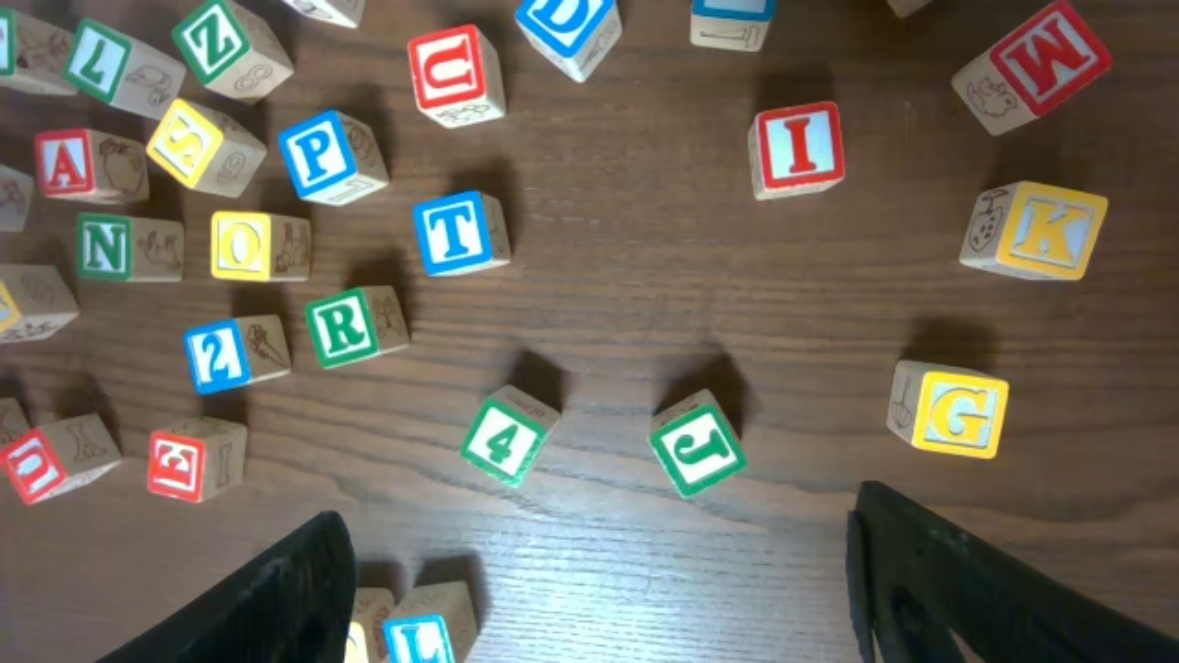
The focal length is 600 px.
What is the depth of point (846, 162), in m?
0.25
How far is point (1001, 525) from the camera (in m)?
0.25
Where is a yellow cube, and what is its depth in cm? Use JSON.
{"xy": [947, 404], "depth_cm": 22.2}
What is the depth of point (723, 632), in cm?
27.4
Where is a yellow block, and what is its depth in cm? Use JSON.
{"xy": [186, 140], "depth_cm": 26.4}
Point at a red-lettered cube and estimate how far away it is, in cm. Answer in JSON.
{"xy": [796, 135], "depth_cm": 22.3}
